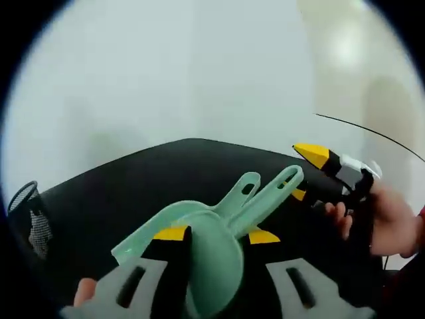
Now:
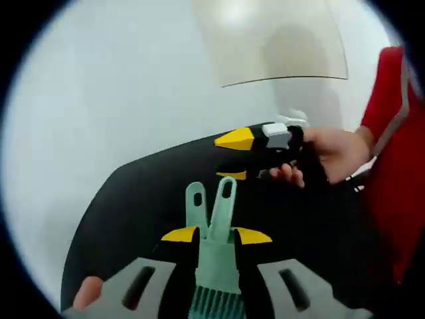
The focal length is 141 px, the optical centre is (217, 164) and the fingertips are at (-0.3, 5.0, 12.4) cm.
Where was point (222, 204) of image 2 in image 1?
[269, 194]
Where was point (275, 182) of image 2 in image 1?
[325, 218]
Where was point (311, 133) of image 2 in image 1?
[379, 187]
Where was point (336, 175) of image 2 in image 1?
[379, 245]
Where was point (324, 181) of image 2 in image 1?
[367, 244]
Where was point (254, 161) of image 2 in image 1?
[317, 187]
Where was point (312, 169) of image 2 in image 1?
[361, 224]
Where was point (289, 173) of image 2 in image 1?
[341, 214]
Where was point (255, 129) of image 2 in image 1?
[333, 153]
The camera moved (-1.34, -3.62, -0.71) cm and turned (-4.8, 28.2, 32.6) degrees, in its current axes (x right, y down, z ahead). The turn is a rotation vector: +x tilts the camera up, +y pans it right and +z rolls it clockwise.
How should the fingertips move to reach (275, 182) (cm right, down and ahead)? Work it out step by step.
In image 1: (325, 218)
Lens distortion: too large to triangulate
Estimated depth ≈ 20.7 cm
Right of the camera ≈ 9.2 cm
Down from the camera ≈ 2.9 cm
Offset = (right, down, depth) - fingertips = (9.2, 2.9, 20.7) - (-0.3, 5.0, 12.4) = (9.5, -2.1, 8.3) cm
Would the fingertips close on that exact spot? no
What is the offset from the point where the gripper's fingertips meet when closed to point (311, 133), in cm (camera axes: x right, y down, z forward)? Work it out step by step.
In image 1: (379, 187)
Lens distortion: too large to triangulate
Estimated depth ≈ 16.8 cm
Right of the camera ≈ 13.7 cm
Down from the camera ≈ -4.5 cm
Offset = (right, down, depth) - fingertips = (13.7, -4.5, 16.8) - (-0.3, 5.0, 12.4) = (14.0, -9.5, 4.4) cm
Would the fingertips close on that exact spot? no
